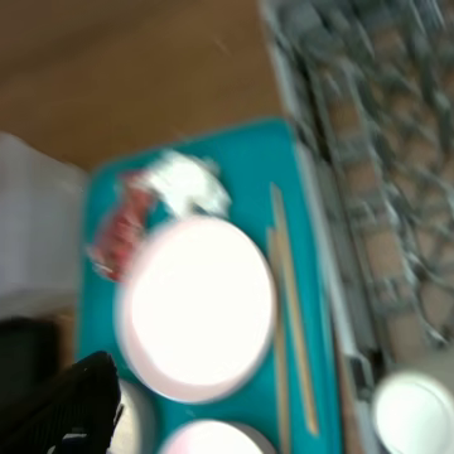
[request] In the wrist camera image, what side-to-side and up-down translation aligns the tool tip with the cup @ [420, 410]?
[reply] Right: 78mm, then down: 132mm.
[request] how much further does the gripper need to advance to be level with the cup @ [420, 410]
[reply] 105mm.
